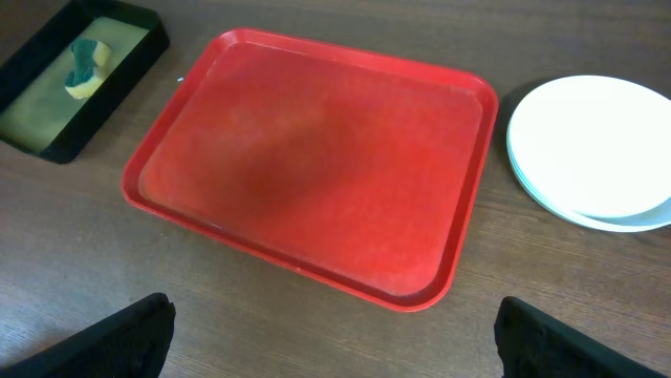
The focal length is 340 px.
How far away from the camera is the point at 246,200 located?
40.6 centimetres

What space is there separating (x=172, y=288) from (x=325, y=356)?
0.18 meters

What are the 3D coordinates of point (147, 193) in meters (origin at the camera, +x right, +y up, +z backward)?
(-0.234, -0.008, -0.428)

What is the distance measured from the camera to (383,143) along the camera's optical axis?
41.5 cm

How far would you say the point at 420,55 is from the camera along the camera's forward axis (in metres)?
0.47

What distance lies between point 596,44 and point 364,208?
380mm

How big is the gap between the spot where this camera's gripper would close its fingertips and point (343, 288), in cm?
25.1

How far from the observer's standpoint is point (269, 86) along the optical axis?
47.6 centimetres

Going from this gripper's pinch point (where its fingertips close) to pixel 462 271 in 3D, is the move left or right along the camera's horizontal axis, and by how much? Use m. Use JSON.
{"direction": "right", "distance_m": 0.132}

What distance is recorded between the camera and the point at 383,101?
442 millimetres

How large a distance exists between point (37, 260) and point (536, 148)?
60.6 centimetres

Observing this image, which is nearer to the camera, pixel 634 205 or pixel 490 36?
pixel 634 205

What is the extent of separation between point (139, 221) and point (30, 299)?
0.14 metres

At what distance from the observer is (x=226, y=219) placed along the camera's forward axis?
15.71 inches

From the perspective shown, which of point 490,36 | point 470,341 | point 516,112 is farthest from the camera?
point 490,36

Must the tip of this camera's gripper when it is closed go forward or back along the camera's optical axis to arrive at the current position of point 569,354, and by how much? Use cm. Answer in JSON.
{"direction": "back", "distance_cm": 2.9}

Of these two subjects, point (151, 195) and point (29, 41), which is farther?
point (29, 41)

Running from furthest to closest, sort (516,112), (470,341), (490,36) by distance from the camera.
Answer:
(490,36) > (516,112) > (470,341)

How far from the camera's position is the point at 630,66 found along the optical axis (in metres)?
0.42

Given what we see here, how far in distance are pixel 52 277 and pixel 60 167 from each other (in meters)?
0.16

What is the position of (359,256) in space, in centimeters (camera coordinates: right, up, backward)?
(2.8, -7.3, -36.1)

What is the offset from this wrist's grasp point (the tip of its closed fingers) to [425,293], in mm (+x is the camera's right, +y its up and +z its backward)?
(91, -69, -238)

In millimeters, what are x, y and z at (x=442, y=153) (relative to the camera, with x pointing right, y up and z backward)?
(130, 40, -399)

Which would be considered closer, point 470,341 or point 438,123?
point 470,341

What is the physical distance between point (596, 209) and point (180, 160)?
481 millimetres

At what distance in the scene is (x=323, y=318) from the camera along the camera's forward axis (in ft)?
1.12

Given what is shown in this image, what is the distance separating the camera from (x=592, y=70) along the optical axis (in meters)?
0.42
